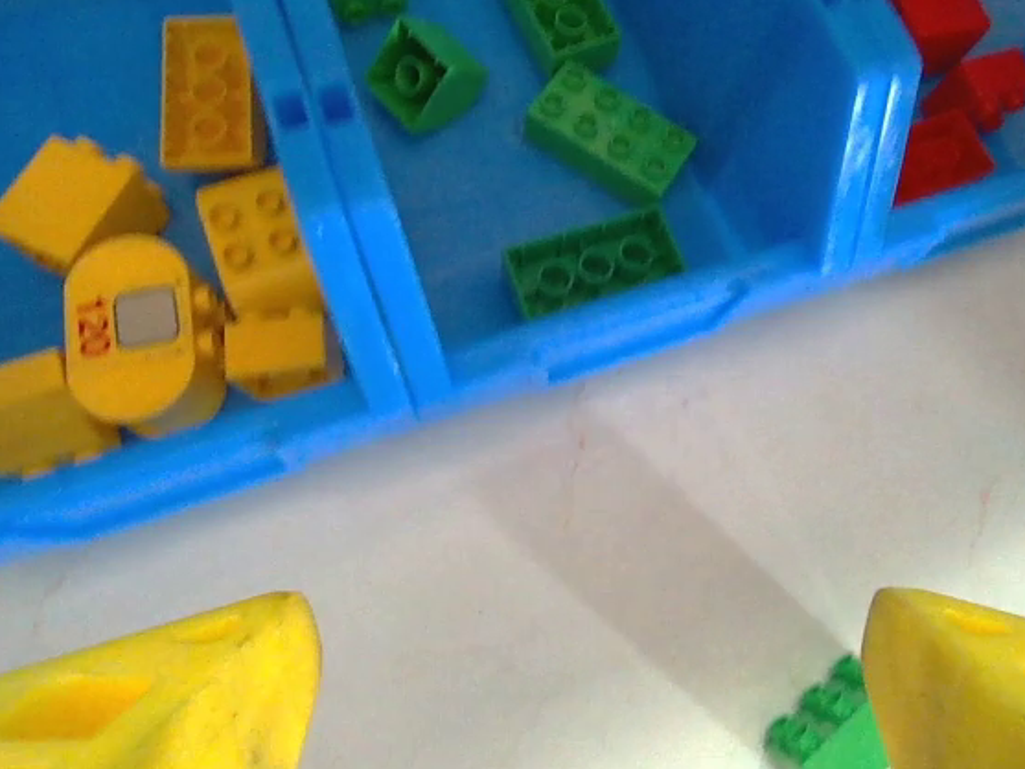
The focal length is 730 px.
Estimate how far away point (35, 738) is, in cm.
6.4
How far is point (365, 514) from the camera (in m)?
0.258
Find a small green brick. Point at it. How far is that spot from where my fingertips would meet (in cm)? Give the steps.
Where the fingertips would meet: pixel (590, 628), depth ~ 9.4 cm
Small green brick: pixel (584, 120), depth ~ 28.7 cm
Forward = object depth - fingertip depth = 28.7 - 9.4 = 19.3 cm
Right of the fingertips ~ 0.1 cm
Down from the fingertips ~ -13.0 cm
Total distance = sqrt(forward**2 + right**2 + down**2) = sqrt(19.3**2 + 0.1**2 + (-13.0)**2) = 23.3 cm
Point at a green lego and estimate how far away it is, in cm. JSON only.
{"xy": [564, 19], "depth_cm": 30.2}
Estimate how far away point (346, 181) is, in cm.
17.1
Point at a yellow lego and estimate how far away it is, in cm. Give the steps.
Location: (76, 195)
Edges: (41, 264), (125, 157)
Span in the image = sqrt((125 - 41)**2 + (264 - 157)**2) = 136 px
Real span ~ 4.5 cm
Depth = focal length * real span / span in the image = 730 * 4.5 / 136 = 24.2 cm
